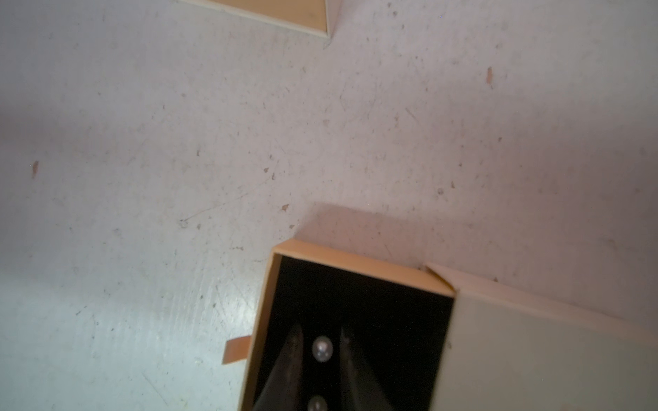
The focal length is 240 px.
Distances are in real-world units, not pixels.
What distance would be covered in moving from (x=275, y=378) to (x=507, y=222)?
0.12 meters

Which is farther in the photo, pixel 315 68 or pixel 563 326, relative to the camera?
pixel 315 68

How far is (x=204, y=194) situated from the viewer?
4.99 inches

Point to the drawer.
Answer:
(355, 264)

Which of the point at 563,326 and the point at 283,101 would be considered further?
the point at 283,101

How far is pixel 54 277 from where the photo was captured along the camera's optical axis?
0.430ft

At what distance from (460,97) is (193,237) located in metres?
0.15

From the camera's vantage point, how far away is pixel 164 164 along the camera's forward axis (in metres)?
0.13

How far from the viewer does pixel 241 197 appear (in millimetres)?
126

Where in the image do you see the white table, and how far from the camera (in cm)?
(177, 139), 12.8 cm

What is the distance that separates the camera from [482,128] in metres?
0.12

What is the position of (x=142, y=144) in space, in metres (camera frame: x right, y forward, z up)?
(-0.106, 0.129, 0.032)

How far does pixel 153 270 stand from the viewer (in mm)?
128

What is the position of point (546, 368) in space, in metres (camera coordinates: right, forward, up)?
(0.072, 0.082, -0.050)

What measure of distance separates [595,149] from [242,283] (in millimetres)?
184

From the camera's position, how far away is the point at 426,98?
0.12 m

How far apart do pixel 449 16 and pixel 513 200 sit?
9.1 centimetres

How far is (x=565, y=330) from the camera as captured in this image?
0.08m
